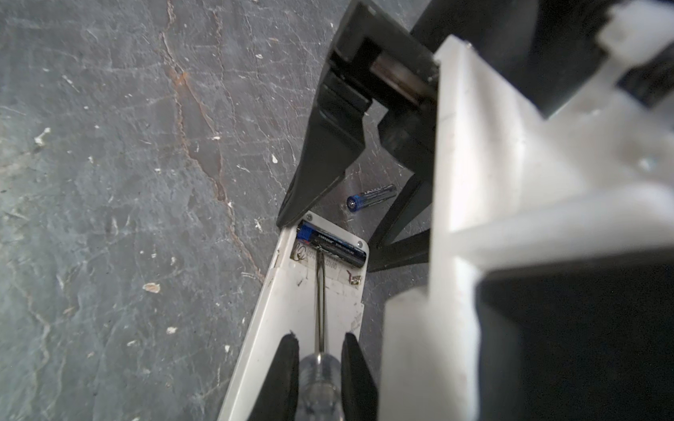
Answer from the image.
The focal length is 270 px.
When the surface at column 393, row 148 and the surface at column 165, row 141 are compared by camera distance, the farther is the surface at column 165, row 141.
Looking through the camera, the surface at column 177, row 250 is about 12.2 centimeters away.
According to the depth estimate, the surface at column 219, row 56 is 16.0 centimeters from the camera.
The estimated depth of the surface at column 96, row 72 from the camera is 12.1 centimeters.
